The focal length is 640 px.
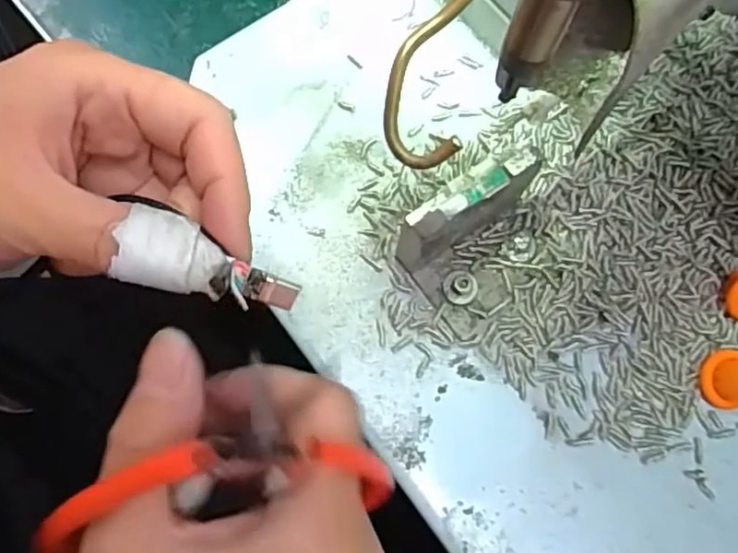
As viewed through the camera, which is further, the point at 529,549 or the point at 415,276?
the point at 415,276

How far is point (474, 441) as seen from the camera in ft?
0.717

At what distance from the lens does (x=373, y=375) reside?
223 mm

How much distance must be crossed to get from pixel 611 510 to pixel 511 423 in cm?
4.2

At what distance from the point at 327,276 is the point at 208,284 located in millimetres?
74

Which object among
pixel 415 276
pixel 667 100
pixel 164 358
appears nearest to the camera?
pixel 164 358

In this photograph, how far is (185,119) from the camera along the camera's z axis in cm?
17.0

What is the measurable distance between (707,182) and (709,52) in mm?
59

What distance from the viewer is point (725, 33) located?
0.873 feet

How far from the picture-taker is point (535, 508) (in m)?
0.213

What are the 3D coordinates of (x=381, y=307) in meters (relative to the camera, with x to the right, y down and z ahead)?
(0.004, 0.011, 0.230)

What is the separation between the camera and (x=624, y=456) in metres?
0.220

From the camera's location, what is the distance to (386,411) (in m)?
0.220

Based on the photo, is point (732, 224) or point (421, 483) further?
point (732, 224)

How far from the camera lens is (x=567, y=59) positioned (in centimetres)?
17.1

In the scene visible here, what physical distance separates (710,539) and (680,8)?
16.9 centimetres

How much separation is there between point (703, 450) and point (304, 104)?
192 mm

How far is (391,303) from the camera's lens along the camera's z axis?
23.1cm

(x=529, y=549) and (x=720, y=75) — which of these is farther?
(x=720, y=75)

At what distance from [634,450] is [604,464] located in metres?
0.012

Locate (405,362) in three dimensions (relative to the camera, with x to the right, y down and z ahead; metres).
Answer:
(0.013, 0.030, 0.225)

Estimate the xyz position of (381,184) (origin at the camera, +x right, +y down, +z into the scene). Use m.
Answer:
(0.005, -0.035, 0.244)

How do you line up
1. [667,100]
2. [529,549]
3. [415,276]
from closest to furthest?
[529,549]
[415,276]
[667,100]
